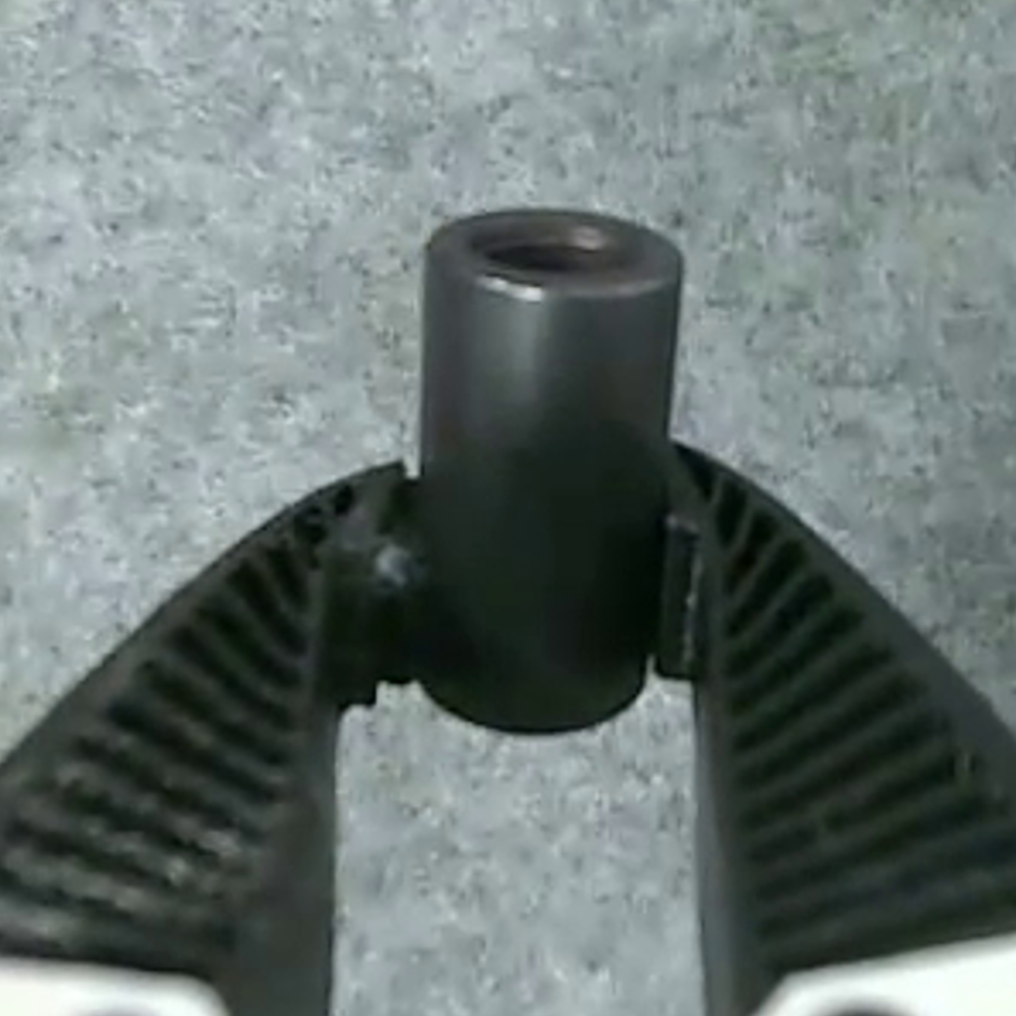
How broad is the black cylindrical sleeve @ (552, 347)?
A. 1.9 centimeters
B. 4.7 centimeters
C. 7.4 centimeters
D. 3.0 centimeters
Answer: A.
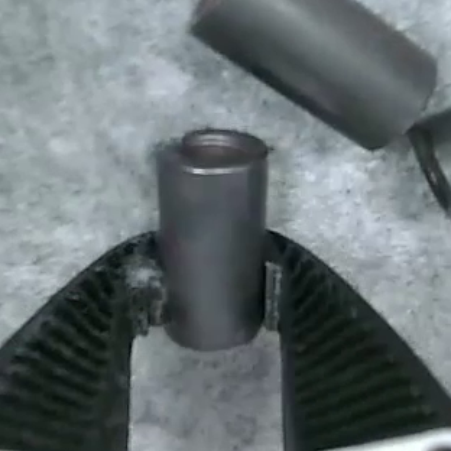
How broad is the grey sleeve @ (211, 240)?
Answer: 1.9 centimeters.
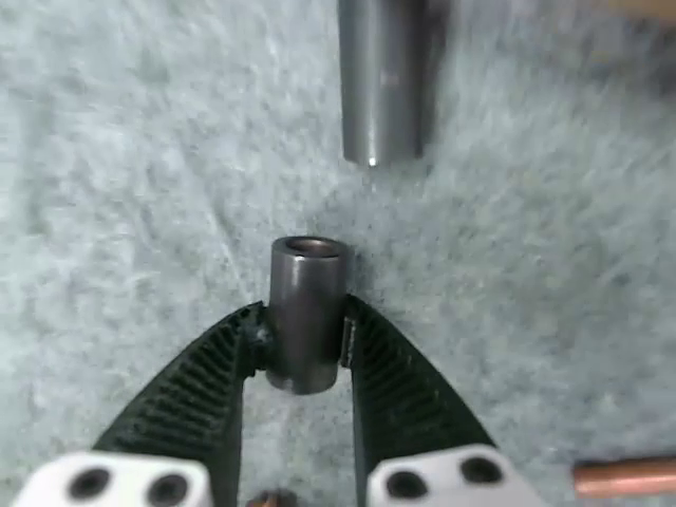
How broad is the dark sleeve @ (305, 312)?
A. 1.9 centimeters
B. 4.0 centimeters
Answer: A.
